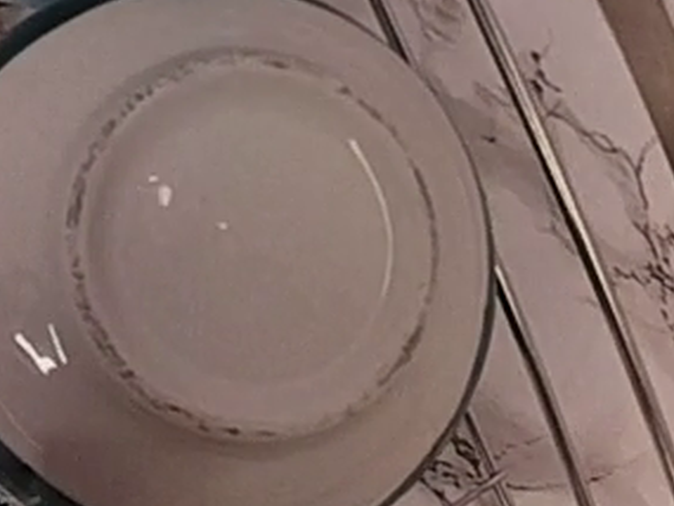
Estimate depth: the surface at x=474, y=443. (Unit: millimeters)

225 mm

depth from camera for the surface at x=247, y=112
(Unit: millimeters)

114 mm

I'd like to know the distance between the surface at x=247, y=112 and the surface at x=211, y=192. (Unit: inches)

0.5 in

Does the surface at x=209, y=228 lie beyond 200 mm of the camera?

no

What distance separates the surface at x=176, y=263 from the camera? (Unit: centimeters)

10.8 cm

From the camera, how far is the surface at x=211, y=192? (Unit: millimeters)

111 mm

